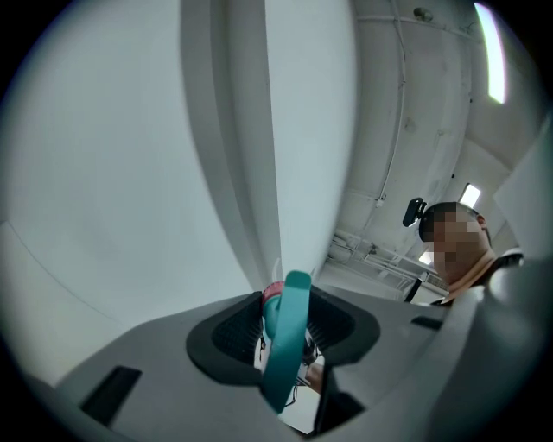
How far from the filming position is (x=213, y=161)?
355mm

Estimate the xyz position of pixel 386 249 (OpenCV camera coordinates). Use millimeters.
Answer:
(1804, 501, 1796)

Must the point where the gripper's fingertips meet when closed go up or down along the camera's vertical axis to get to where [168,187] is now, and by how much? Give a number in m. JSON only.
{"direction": "up", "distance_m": 0.138}

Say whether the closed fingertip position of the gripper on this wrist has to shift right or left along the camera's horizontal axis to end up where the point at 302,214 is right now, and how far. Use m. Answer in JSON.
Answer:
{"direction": "right", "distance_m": 0.113}

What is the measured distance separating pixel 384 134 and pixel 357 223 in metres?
1.310

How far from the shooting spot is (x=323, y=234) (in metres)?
1.352

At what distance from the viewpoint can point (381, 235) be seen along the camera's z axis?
1881 mm

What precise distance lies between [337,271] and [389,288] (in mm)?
1190

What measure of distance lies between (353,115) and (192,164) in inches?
50.65

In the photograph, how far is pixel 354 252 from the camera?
214.5 centimetres

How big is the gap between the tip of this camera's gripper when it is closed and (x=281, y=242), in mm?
442

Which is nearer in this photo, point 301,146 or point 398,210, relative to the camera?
point 301,146

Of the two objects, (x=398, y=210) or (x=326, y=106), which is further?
(x=398, y=210)

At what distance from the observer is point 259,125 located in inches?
11.93

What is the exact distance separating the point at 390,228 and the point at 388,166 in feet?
3.398

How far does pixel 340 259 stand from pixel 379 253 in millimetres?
777

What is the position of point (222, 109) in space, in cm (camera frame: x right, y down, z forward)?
(-16.6, -32.9, 30.0)

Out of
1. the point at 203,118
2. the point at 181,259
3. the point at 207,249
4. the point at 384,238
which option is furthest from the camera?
the point at 384,238

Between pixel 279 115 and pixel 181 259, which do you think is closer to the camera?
pixel 279 115

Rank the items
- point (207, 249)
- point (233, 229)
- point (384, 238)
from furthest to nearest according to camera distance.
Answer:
point (384, 238)
point (233, 229)
point (207, 249)

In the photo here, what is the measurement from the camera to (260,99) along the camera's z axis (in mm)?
255

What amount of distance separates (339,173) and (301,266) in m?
0.850

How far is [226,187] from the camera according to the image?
42.7cm

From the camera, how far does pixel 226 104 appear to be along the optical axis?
0.302m

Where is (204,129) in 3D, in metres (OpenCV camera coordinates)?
(-0.205, -0.253, 0.290)

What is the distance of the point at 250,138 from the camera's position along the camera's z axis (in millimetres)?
350

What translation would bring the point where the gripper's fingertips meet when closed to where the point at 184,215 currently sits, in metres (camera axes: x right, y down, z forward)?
(-0.286, -0.067, 0.228)
